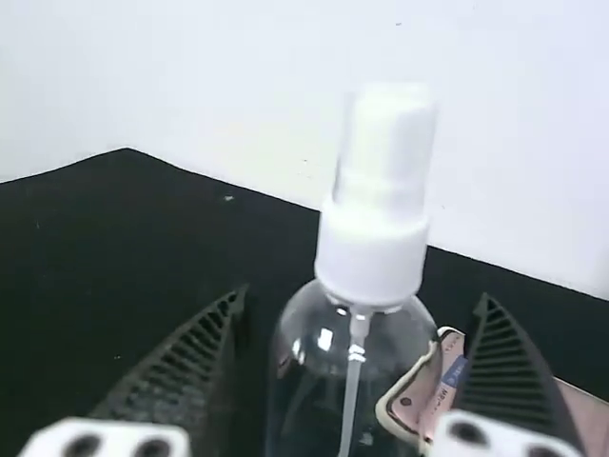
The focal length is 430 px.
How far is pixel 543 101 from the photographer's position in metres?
0.28

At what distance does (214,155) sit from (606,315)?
1.121 feet

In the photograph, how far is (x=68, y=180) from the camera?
15.48 inches

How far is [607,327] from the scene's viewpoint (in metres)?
0.24

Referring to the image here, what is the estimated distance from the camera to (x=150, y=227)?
1.078ft

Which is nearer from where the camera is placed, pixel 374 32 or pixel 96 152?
pixel 374 32

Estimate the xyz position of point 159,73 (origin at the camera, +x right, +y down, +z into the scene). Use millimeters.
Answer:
(-139, -150, 433)

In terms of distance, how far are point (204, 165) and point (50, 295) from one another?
219 millimetres

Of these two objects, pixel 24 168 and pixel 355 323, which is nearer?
pixel 355 323

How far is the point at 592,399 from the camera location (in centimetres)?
19.1

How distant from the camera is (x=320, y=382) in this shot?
0.339 ft

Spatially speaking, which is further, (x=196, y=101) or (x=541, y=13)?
(x=196, y=101)

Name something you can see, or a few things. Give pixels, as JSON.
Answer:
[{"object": "clear bottle", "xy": [324, 358]}]

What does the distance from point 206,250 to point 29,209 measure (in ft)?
0.51

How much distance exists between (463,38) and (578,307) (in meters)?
0.19

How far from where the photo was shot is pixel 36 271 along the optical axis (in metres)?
0.27

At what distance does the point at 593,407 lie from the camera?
186 mm

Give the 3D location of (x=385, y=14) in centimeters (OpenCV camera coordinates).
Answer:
(6.2, -15.0, 31.1)
